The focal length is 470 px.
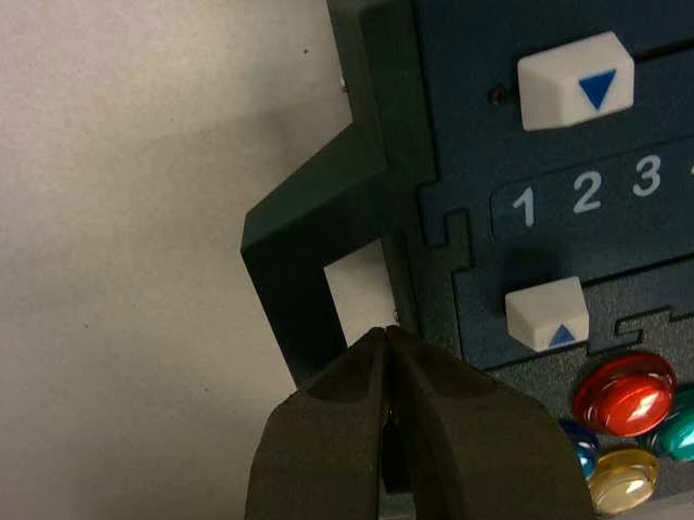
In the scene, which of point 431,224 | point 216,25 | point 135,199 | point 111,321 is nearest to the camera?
point 431,224

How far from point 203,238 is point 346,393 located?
128 millimetres

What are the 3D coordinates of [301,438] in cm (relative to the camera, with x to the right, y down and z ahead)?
(-0.7, 2.8, 7.5)

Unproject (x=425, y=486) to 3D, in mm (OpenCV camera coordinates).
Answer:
(18, 51, 104)

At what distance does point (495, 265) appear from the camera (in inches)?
4.51

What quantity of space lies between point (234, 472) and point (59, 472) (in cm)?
9.5

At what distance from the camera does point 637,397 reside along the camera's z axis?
13.9cm

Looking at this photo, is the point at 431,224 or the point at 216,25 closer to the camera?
the point at 431,224

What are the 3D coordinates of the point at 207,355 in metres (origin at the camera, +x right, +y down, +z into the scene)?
(-0.068, 0.047, 0.230)

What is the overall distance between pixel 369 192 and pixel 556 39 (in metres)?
0.046

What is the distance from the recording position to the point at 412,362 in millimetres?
108

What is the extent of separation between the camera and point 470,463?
7.1 centimetres

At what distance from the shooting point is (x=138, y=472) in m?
0.268

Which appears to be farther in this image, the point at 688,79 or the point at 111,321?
the point at 111,321

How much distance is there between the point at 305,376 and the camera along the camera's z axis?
0.416ft

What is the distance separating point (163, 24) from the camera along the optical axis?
157 mm

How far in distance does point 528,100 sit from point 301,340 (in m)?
0.076

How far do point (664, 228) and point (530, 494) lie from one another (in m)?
0.083

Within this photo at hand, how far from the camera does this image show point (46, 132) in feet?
0.556

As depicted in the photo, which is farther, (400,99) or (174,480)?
(174,480)

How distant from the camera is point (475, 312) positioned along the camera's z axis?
0.399 feet

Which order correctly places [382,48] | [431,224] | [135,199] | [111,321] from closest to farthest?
[382,48] → [431,224] → [135,199] → [111,321]

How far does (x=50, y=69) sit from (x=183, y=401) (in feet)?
0.533
